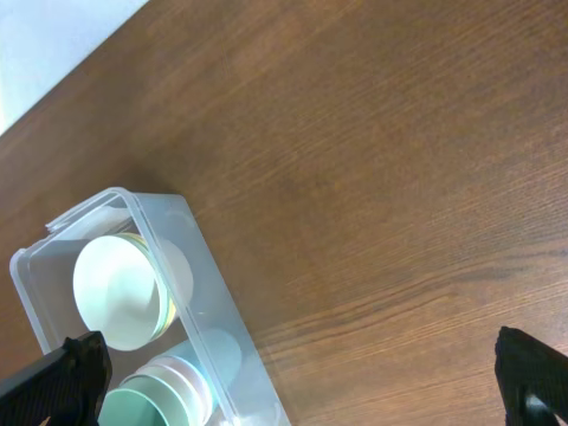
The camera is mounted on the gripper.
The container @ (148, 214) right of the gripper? No
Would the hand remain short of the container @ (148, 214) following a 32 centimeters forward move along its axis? No
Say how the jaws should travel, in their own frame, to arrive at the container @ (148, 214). 13.7 centimeters left, 8.0 centimeters down, 25.1 centimeters forward
